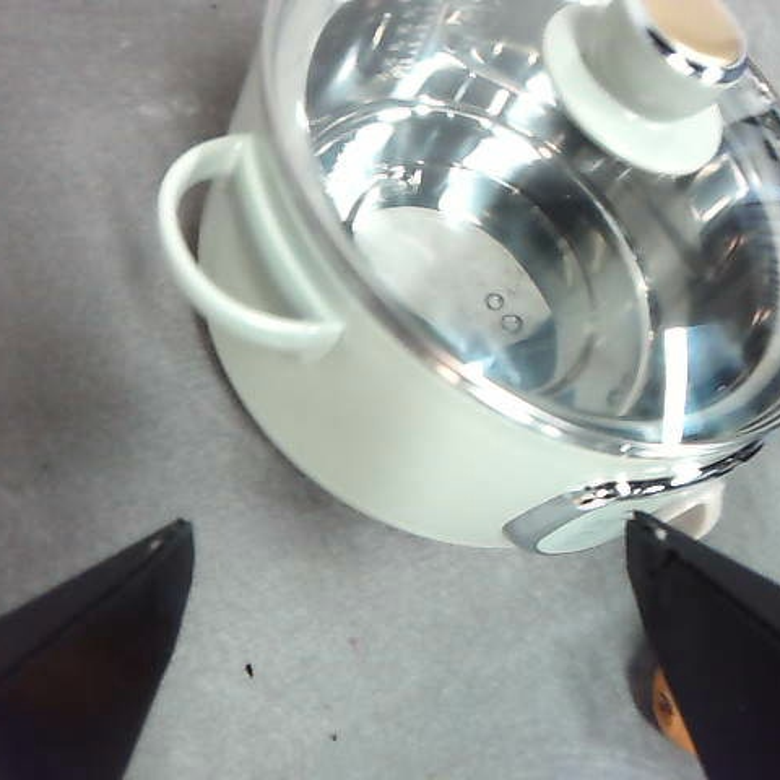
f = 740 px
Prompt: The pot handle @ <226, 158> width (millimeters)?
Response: Close to 35 mm.

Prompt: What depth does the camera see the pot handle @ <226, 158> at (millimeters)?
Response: Somewhere near 236 mm.

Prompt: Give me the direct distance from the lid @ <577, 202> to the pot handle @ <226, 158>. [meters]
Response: Somewhere around 0.21 m.

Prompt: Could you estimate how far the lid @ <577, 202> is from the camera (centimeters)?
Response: Estimated at 39 cm.

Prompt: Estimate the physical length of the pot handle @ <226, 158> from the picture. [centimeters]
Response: It's 7 cm long.

